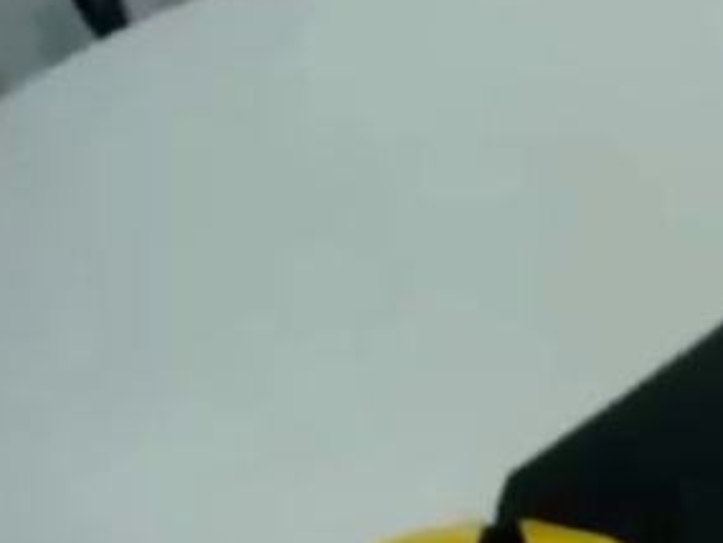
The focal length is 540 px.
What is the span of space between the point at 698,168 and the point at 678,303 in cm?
8.4

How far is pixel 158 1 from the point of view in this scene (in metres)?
2.222

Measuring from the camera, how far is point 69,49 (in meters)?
1.483

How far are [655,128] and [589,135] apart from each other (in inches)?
1.37

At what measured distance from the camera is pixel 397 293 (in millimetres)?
203

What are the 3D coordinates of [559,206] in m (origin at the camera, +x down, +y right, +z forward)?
(-0.027, 0.080, 0.210)

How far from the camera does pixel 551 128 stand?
0.831 ft

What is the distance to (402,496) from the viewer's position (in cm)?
14.6

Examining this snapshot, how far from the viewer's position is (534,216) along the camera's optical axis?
21.1 centimetres

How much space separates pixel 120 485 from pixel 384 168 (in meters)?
0.188

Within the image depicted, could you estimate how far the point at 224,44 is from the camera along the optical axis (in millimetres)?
547

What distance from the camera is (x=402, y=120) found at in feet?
0.978

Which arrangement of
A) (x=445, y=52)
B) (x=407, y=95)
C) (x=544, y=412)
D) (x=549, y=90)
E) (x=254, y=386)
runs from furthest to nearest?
(x=445, y=52), (x=407, y=95), (x=549, y=90), (x=254, y=386), (x=544, y=412)

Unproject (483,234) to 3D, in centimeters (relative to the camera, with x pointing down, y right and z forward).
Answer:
(-1.5, 4.8, 21.2)

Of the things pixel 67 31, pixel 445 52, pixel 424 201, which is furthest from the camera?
pixel 67 31

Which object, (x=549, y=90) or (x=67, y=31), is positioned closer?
(x=549, y=90)

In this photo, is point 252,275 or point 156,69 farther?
point 156,69

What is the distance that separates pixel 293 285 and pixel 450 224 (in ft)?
0.231

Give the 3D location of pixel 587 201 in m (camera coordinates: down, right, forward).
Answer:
(-0.030, 0.092, 0.208)

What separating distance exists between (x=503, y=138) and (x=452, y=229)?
7.1cm

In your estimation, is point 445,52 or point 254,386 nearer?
point 254,386

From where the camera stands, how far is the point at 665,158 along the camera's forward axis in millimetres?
213

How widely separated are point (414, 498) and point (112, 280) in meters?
0.212
